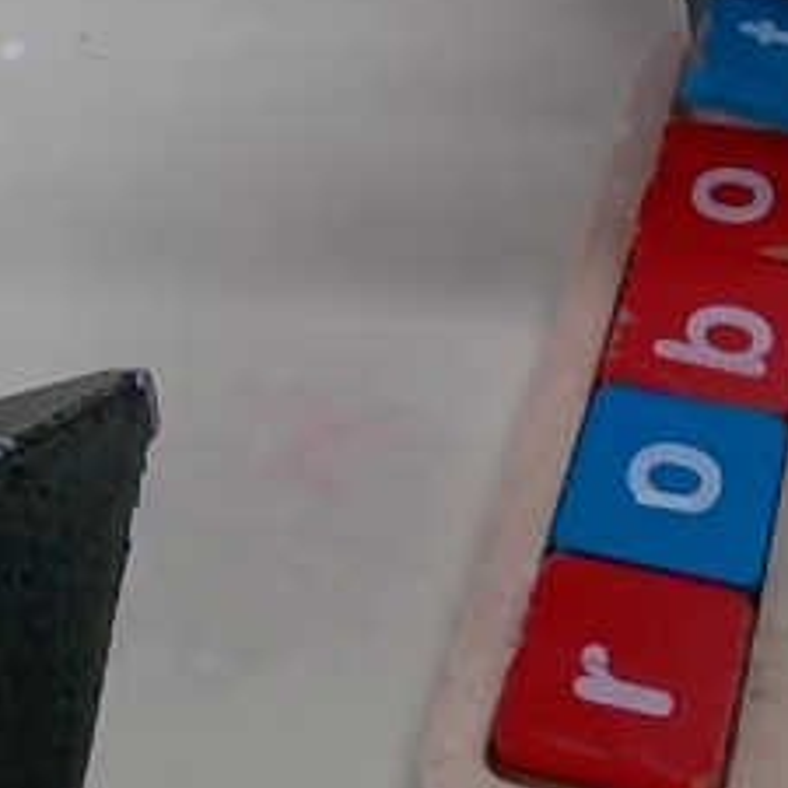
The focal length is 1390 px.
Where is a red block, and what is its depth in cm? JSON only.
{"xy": [621, 695], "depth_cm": 18.6}
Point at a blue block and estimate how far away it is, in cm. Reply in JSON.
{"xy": [677, 478], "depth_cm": 20.7}
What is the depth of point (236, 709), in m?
0.191
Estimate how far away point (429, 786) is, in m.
0.183
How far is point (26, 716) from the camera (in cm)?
7.7
